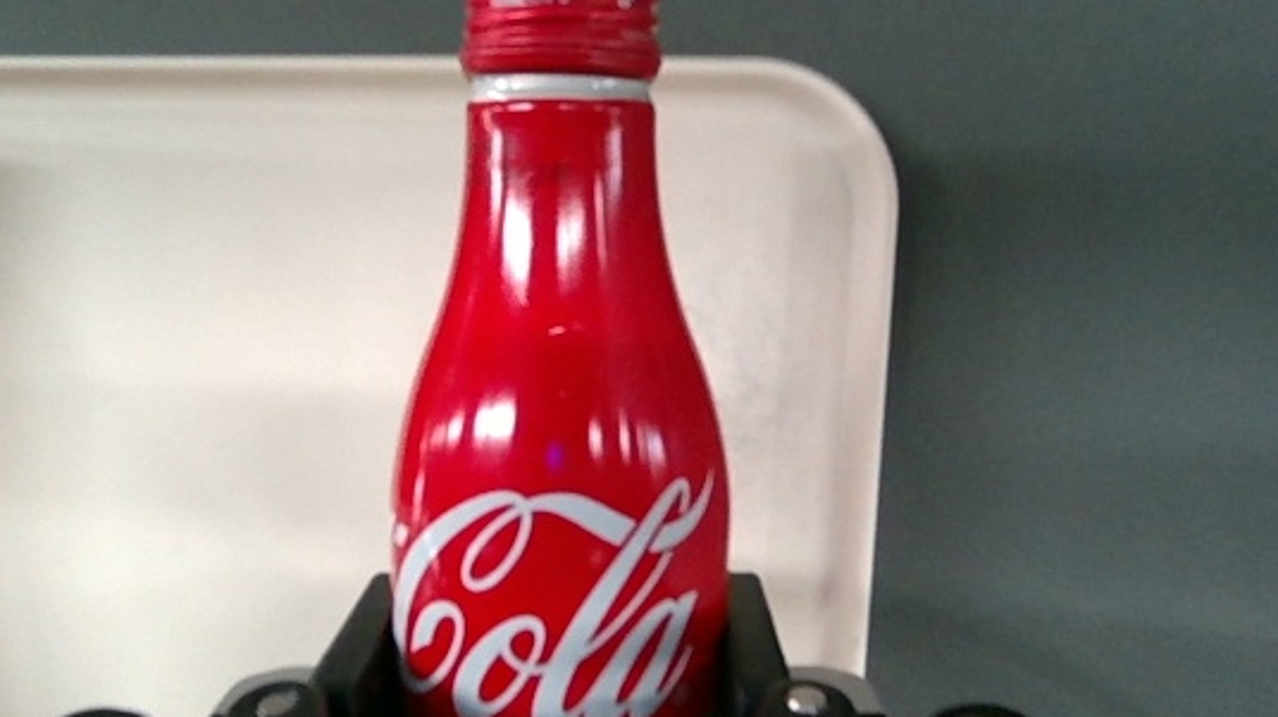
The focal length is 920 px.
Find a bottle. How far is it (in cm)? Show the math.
Pixel: (554, 446)
Edge pixels: (408, 407), (714, 407)
Size in pixels = 714 - 408 = 306 px
True size: about 4.1 cm
Distance from the camera = focal length * true size / size in pixels = 920 * 4.1 / 306 = 12.3 cm
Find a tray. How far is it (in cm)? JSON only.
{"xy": [149, 327], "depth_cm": 25.8}
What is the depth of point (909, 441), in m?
0.218
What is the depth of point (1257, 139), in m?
0.204
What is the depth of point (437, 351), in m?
0.124
